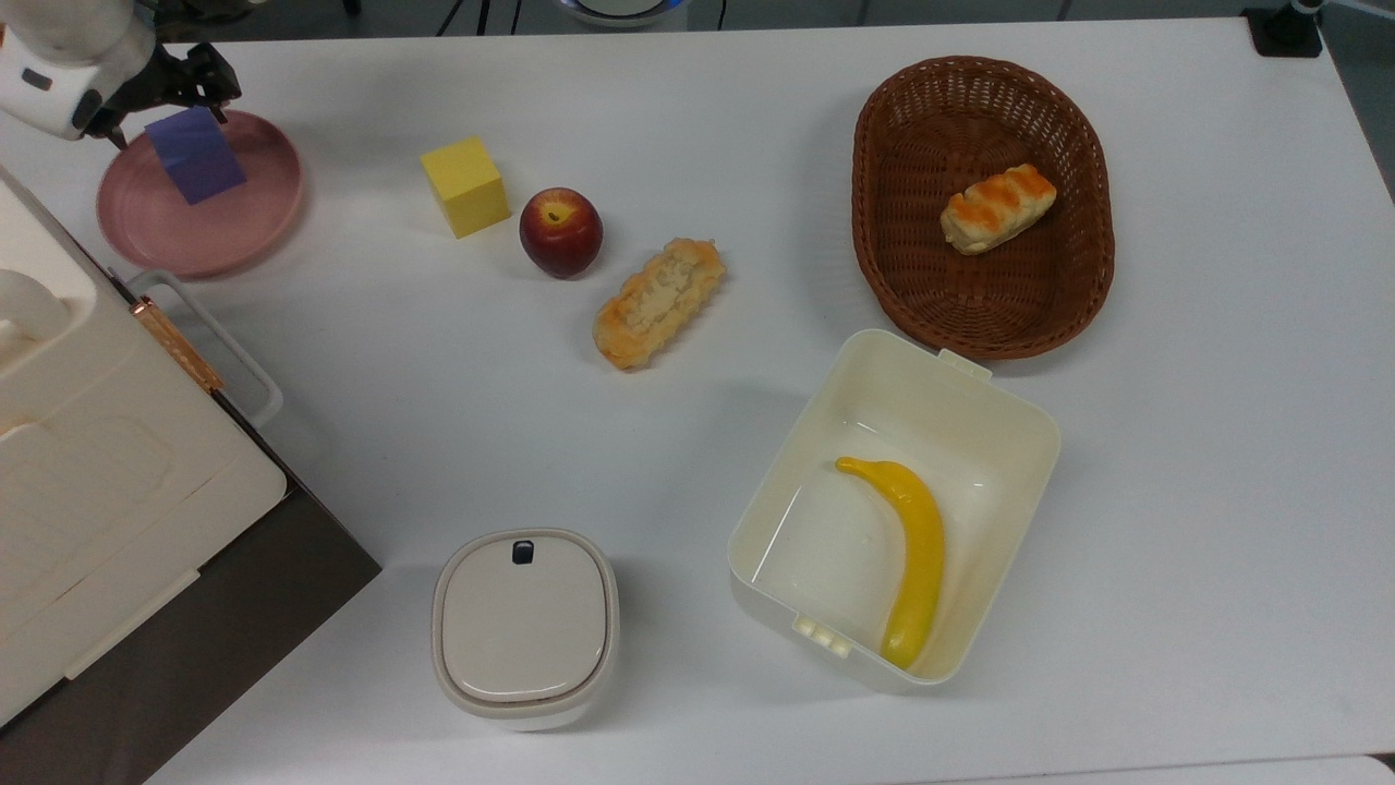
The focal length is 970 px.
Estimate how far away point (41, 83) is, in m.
0.709
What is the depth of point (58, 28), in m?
0.661
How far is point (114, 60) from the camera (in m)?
0.722
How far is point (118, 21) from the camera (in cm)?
70.0
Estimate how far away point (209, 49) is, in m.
0.837
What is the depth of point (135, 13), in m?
0.717
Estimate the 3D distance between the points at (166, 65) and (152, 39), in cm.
5.2
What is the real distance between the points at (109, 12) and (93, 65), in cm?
4.6
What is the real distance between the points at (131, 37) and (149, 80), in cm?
6.4
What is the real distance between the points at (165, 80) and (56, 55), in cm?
11.2
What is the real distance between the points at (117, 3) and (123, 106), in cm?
12.0
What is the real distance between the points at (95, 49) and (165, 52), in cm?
10.6
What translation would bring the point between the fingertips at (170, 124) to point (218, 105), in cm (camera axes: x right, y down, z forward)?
5.3, -1.4, -1.6
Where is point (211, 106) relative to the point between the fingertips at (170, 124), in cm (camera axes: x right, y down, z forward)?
5.2, -1.0, -2.6
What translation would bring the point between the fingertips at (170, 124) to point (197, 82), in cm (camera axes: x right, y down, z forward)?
4.6, -2.8, -3.9
